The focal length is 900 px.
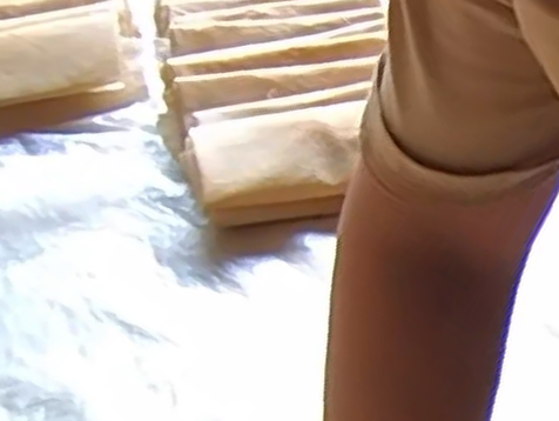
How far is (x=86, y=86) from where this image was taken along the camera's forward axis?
1012 mm

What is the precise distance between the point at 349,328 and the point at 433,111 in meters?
0.11

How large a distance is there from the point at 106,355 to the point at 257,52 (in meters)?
0.42

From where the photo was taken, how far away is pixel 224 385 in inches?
26.36

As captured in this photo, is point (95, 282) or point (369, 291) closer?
point (369, 291)

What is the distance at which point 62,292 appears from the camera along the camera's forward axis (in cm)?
76.9

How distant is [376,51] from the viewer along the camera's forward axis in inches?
39.37

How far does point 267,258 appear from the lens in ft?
2.58

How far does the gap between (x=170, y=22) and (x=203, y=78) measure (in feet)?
0.58

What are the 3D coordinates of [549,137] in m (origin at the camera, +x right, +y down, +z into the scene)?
(0.099, -0.027, 0.332)

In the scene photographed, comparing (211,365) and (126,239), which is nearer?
(211,365)

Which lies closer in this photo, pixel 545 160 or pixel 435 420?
pixel 545 160

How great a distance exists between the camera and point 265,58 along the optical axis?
0.98m

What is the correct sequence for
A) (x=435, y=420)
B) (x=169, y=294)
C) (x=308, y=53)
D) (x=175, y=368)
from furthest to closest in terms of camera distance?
(x=308, y=53) > (x=169, y=294) > (x=175, y=368) > (x=435, y=420)

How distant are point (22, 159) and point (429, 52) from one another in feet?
2.23

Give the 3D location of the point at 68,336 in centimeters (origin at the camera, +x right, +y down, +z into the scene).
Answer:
(-17.1, 10.2, 72.9)

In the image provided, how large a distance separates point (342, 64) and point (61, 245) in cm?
35.6

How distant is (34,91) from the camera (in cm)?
100.7

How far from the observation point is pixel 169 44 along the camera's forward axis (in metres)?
1.06

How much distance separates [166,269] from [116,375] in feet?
0.41

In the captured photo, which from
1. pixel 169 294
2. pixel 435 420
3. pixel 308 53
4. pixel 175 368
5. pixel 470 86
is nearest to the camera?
pixel 470 86

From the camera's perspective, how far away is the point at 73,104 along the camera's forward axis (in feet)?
3.35

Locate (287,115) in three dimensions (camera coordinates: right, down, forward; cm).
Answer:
(0.7, -9.2, 87.2)
